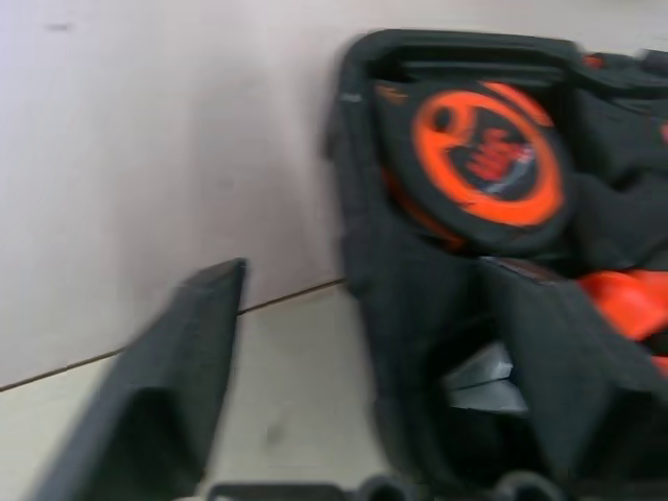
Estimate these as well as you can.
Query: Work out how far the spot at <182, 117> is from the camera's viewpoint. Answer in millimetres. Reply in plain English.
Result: Depth: 128 mm.
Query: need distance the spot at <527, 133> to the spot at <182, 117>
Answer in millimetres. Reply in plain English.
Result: About 106 mm.
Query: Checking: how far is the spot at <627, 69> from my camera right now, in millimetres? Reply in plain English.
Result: About 150 mm.
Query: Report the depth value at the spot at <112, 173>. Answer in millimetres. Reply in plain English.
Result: 117 mm.
